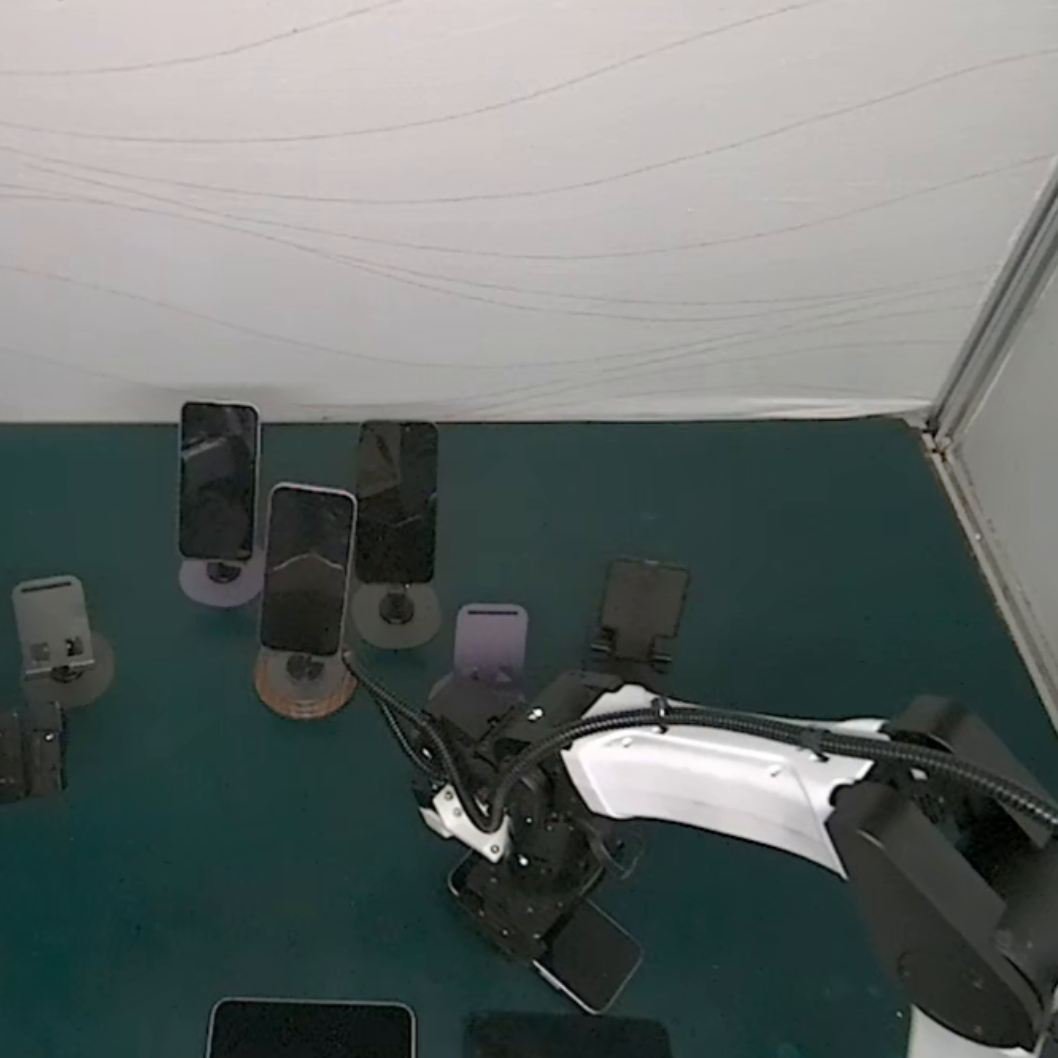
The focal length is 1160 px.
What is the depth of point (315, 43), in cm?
94.8
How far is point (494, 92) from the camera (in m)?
0.993
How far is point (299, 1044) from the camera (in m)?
0.849
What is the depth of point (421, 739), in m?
0.776
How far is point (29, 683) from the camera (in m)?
1.026
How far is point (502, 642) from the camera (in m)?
0.963
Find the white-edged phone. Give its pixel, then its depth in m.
(283, 1052), 0.825 m
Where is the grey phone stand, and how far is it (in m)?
(65, 663), 0.995 m
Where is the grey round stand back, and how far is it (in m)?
(389, 617), 1.096 m
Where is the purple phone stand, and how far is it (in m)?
(488, 636), 0.956 m
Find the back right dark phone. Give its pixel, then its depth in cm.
(397, 472), 100.8 cm
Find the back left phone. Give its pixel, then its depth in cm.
(218, 496), 104.5 cm
